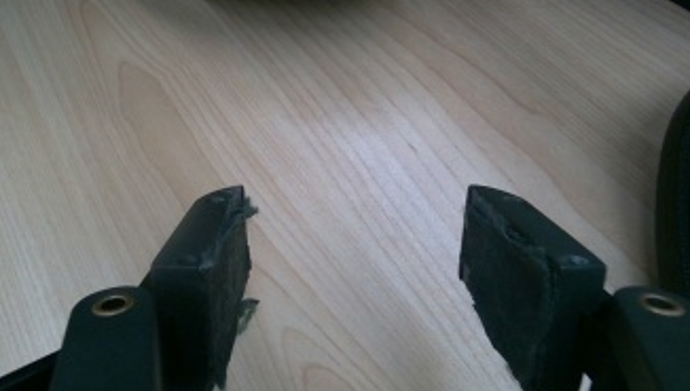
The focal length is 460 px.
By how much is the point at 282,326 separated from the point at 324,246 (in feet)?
0.110

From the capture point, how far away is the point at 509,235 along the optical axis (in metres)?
0.083

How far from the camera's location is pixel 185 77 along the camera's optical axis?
0.713ft

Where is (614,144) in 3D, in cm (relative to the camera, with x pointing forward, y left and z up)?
(18.0, -10.2, 1.9)

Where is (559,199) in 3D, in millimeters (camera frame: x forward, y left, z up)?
(173, -79, -2)

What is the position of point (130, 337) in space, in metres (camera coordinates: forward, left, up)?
(0.060, 0.029, -0.019)

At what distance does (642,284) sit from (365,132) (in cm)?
11.3

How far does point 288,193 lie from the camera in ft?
0.612

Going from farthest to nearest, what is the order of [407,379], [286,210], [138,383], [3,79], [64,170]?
[3,79]
[64,170]
[286,210]
[407,379]
[138,383]

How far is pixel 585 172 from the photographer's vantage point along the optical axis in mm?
177

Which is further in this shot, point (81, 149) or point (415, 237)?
point (81, 149)

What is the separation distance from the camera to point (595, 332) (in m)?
0.071

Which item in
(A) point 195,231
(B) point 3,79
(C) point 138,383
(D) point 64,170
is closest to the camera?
(C) point 138,383

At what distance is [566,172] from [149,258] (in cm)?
16.6

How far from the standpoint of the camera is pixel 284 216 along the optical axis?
0.183 m

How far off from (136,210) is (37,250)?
4.7 cm

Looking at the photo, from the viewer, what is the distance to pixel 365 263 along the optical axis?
17.2cm

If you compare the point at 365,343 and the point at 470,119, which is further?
the point at 470,119

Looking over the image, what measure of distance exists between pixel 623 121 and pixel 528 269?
13.8 centimetres

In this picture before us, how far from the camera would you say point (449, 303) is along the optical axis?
0.163 meters

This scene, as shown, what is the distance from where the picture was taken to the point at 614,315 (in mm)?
68

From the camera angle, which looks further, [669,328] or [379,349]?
[379,349]

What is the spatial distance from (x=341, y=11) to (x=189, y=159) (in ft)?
0.333
